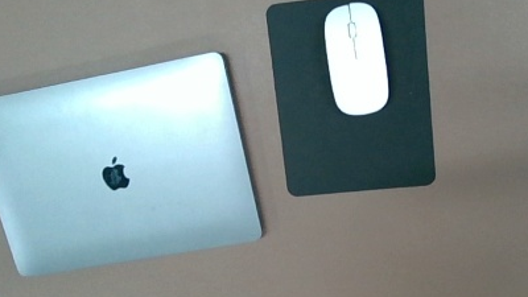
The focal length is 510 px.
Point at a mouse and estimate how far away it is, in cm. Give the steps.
Position in the image: (353, 25)
Opposite edges: (348, 4), (364, 114)
Span in pixels = √((364 − 348)² + (114 − 4)²) = 111 px
Actual span ≈ 11.2 cm
Depth = focal length × actual span ÷ span in pixels = 510 × 11.2 ÷ 111 = 51.5 cm
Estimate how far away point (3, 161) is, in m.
0.589
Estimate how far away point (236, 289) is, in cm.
60.6
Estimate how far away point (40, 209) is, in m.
0.598
